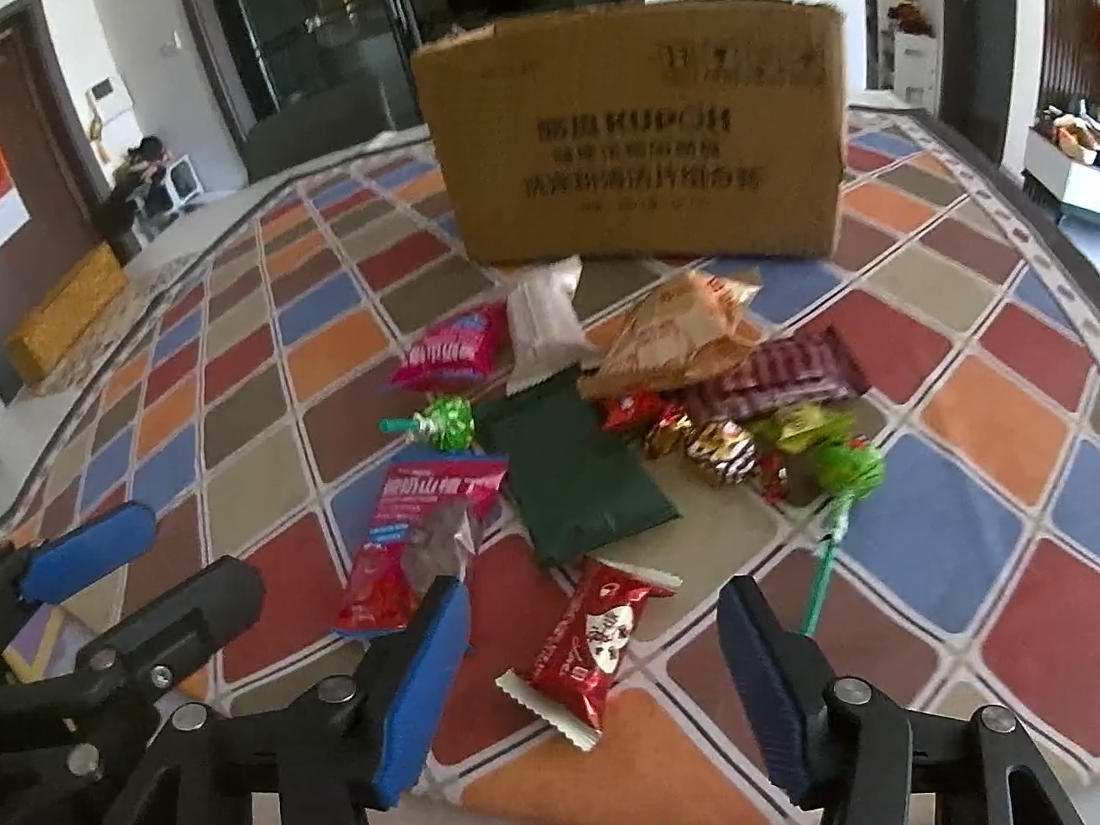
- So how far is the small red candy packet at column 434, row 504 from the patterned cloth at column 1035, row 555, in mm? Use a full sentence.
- The actual distance between the small red candy packet at column 434, row 504 and the patterned cloth at column 1035, row 555 is close to 231 millimeters.
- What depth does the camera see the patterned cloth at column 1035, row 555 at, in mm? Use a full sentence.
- The distance from the camera to the patterned cloth at column 1035, row 555 is 147 millimeters.
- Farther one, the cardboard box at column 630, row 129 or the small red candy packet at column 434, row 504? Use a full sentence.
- Of the two, the cardboard box at column 630, row 129 and the small red candy packet at column 434, row 504, the farther is the cardboard box.
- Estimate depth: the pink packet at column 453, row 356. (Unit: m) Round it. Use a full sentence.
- The distance between the lens and the pink packet at column 453, row 356 is 0.23 meters.
